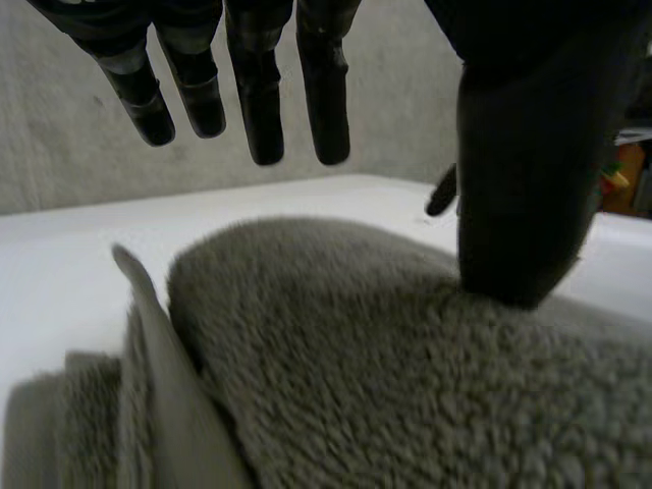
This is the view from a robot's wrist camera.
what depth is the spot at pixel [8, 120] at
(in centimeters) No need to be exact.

52 cm

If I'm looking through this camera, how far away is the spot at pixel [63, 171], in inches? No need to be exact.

23 in

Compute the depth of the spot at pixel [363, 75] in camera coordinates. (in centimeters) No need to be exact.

90 cm

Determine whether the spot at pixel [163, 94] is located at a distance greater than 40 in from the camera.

No

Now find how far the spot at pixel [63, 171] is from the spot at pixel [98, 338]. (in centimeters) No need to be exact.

43 cm

